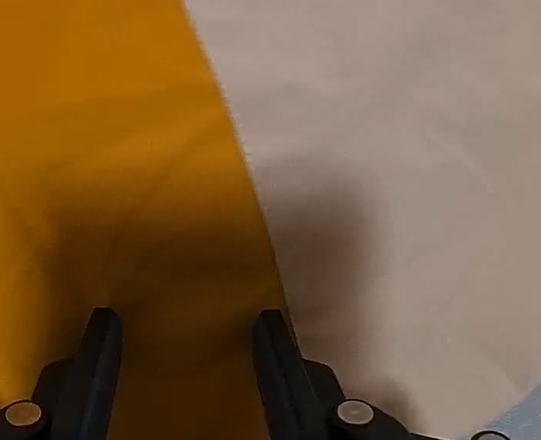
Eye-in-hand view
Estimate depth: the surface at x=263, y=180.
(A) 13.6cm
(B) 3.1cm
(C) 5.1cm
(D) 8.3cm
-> A
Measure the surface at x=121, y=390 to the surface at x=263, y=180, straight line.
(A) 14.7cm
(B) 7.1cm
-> B
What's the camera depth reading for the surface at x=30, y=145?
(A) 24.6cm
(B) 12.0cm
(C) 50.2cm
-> B
